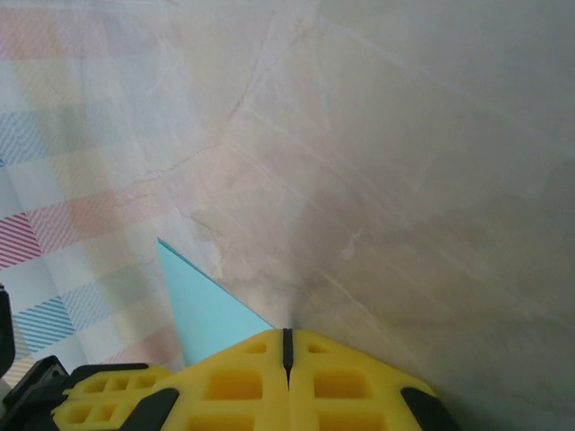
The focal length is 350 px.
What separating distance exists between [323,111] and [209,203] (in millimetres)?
52

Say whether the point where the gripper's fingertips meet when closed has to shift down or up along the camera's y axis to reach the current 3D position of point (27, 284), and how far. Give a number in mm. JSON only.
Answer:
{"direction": "down", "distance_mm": 89}

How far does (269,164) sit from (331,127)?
2.0cm

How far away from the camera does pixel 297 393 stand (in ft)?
0.199

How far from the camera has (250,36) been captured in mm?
69

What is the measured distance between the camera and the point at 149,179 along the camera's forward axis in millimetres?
132

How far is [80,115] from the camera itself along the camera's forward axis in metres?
0.169

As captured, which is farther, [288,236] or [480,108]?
[288,236]

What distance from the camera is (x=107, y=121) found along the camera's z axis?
5.69 inches

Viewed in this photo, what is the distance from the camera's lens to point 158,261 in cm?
15.6

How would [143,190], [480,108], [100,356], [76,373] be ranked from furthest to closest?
[100,356] > [76,373] > [143,190] > [480,108]

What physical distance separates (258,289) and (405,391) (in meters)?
0.049

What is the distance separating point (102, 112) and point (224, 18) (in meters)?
0.095

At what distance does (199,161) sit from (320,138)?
0.046 m

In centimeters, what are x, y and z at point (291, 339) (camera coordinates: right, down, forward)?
(0.2, 2.9, 8.2)

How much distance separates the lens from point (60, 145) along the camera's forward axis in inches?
8.77

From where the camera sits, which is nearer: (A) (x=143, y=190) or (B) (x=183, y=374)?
(B) (x=183, y=374)

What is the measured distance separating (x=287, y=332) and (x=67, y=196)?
244 millimetres

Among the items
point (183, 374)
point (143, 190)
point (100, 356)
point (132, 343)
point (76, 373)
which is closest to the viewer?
point (183, 374)

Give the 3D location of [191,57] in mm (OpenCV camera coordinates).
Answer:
(-22, -39, 85)

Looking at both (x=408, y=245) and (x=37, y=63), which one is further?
(x=37, y=63)

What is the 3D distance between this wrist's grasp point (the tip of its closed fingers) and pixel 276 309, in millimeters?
11

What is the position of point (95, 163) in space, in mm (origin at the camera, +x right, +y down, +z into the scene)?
(-95, -27, 178)

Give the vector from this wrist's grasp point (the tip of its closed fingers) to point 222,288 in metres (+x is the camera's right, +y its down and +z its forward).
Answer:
(-0.022, -0.011, 0.024)

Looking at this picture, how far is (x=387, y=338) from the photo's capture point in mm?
69

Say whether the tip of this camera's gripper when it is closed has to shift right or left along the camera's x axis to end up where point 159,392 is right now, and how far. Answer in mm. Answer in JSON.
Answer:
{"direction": "left", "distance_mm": 23}

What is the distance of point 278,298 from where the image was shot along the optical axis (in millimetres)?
93
